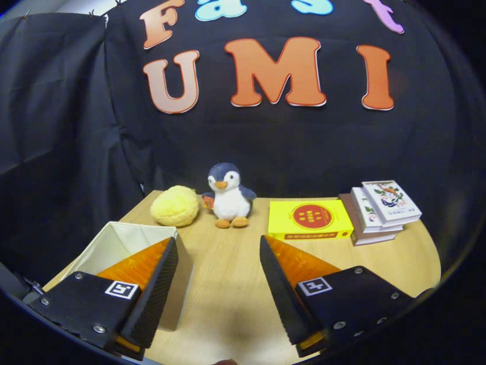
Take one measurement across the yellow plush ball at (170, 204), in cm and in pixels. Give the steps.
Actual size ≈ 16.4 cm
Edges: (151, 203), (200, 208)
Apparent size = sqrt((200 - 151)^2 + (208 - 203)^2) = 49 px
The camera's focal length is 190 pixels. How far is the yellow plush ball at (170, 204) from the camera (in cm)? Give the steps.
Depth = focal length * actual size / apparent size = 190 * 16.4 / 49 = 63.6 cm
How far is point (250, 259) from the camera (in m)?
0.451
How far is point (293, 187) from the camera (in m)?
0.779
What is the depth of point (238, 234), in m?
0.558
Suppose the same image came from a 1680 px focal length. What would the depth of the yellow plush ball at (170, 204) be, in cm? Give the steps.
Depth = focal length * actual size / apparent size = 1680 * 16.4 / 49 = 562.3 cm
